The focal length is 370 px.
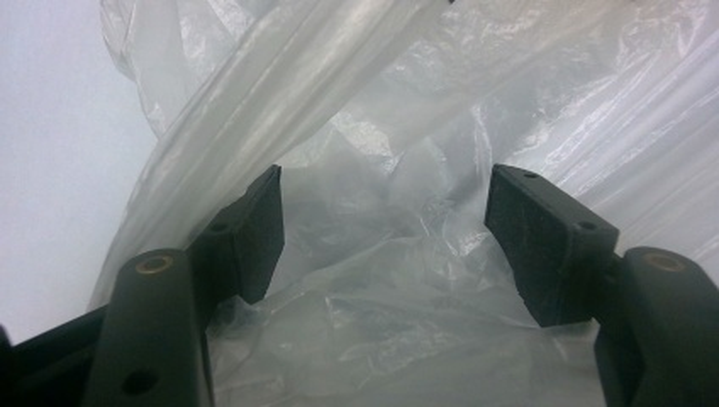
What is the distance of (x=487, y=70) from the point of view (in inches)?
4.24

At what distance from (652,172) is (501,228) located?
0.044m

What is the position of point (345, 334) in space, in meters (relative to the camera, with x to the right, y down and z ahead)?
(-0.004, 0.038, 0.107)

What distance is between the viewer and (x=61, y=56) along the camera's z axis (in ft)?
0.467

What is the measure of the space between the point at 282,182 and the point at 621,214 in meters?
0.097

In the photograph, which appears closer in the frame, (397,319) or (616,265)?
(616,265)

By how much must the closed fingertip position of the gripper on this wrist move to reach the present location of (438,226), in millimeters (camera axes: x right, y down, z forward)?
(13, 0, -4)

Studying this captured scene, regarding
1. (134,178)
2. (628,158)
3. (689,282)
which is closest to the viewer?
(689,282)

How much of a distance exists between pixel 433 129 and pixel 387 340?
6.3 cm

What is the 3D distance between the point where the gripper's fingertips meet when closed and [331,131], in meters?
0.034

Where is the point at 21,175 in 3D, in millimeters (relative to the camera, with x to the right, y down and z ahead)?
(-129, -10, 140)

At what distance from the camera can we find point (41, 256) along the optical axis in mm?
134

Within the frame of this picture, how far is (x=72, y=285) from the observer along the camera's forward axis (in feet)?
0.429

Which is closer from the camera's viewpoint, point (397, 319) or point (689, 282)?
point (689, 282)

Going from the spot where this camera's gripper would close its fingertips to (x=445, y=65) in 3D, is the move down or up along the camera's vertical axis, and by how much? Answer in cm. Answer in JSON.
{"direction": "up", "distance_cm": 4.8}

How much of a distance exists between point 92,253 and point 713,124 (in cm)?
19.5

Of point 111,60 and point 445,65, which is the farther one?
point 111,60

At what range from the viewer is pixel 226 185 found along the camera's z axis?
115 millimetres

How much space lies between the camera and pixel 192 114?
0.381 ft

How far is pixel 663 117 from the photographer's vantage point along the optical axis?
9.9 centimetres

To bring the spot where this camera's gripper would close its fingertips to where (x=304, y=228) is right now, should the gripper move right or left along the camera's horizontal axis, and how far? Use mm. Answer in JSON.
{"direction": "left", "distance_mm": 27}

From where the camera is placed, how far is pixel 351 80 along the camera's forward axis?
4.46 inches

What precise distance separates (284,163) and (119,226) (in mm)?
60

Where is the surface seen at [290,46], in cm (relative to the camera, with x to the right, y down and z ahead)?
(-2.1, -4.8, 11.3)

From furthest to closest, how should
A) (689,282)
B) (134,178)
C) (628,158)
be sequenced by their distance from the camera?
(134,178), (628,158), (689,282)

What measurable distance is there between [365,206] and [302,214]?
0.019 m

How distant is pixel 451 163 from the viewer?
109 millimetres
